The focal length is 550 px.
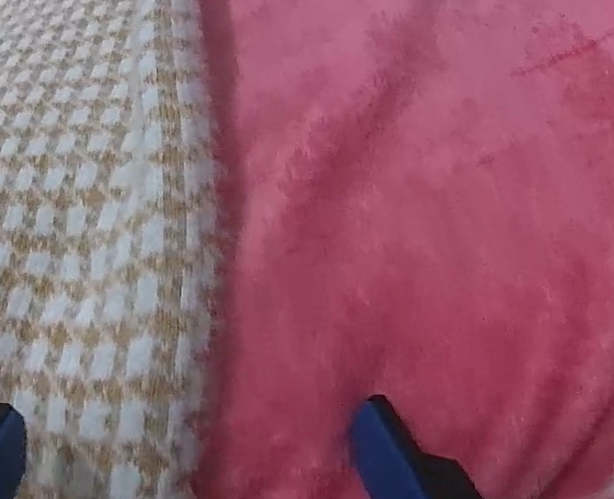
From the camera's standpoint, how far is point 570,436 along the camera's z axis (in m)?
0.105

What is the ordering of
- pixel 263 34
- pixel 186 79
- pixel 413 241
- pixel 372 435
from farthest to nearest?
pixel 263 34, pixel 186 79, pixel 413 241, pixel 372 435

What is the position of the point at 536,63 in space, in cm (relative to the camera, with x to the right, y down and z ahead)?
(7.5, -5.8, 15.6)

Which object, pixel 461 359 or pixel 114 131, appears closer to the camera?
pixel 461 359

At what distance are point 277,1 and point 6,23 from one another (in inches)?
5.47

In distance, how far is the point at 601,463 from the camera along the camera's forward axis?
0.348 ft

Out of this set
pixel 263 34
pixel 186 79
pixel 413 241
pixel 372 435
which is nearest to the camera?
pixel 372 435

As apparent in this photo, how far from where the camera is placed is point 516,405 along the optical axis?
0.355 ft

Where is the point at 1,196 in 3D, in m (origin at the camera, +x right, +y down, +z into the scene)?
(-0.095, -0.018, 0.153)

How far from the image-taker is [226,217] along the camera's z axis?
0.138 meters

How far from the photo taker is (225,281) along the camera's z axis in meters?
0.130

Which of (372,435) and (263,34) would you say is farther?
(263,34)

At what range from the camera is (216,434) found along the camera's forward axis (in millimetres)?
117

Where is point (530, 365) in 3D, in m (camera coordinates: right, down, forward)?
(0.049, 0.024, 0.110)

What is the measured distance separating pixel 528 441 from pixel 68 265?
0.123 m

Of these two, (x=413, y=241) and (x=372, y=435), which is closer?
(x=372, y=435)

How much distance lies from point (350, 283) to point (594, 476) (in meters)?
0.075

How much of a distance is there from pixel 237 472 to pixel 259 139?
89 millimetres

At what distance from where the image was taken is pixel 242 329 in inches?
4.89

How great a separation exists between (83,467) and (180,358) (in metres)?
0.035

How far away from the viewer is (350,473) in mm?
113

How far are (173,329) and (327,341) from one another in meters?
0.034

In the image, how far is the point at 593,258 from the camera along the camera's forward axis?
11.5 centimetres
